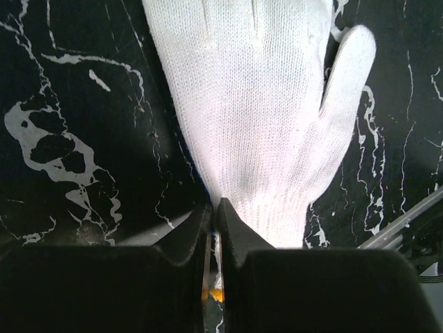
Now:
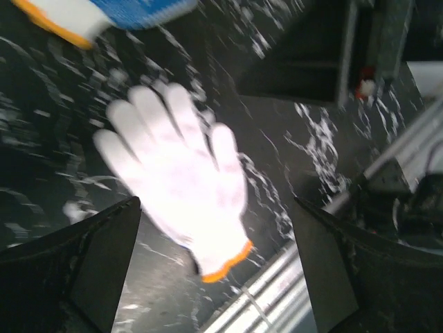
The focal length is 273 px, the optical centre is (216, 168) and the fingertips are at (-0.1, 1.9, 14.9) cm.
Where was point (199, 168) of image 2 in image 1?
[296, 93]
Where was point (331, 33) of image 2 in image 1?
out of view
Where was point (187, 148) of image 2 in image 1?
[296, 45]
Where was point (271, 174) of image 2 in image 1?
[390, 135]
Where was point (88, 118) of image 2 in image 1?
out of view
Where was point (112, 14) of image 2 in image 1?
out of view
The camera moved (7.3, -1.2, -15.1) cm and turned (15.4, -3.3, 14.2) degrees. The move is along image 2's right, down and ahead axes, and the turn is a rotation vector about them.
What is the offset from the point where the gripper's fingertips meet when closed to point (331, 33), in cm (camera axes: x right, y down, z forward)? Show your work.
Same point in image 1: out of view, so can't triangulate
Estimated depth ≈ 15.6 cm
Right of the camera ≈ 6.7 cm
Down from the camera ≈ -7.8 cm
Offset = (right, down, depth) - fingertips = (6.7, -7.8, 15.6) - (-0.1, 1.9, 14.9) = (6.8, -9.7, 0.7) cm
Between the fingers? no
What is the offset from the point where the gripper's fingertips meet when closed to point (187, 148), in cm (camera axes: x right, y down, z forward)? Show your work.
Same point in image 1: (296, 45)
Lens distortion: small
Corrected for the turn = (296, 45) rotated by (-15.4, 3.3, -14.2) degrees = (284, 108)
Parallax in x = 284 - 187 = 97 px
Pixels from centre = 284 - 216 = 68 px
Depth = (focal length * move right - pixels from centre * move ahead) / parallax = (273 * 7.3 - 68 * (-15.1)) / 97 = (1992.9 - (-1026.8)) / 97 = 3019.7 / 97 = 31.1 cm
Right of the camera = (x - centre x) * depth / focal length = (187 - 216) * 31.1 / 273 = -3.3 cm
Down from the camera = (y - centre y) * depth / focal length = (148 - 168) * 31.1 / 273 = -2.3 cm
Offset = (right, down, depth) - fingertips = (-3.3, -2.3, 31.1) - (-0.1, 1.9, 14.9) = (-3.2, -4.2, 16.2) cm
Between the fingers? no
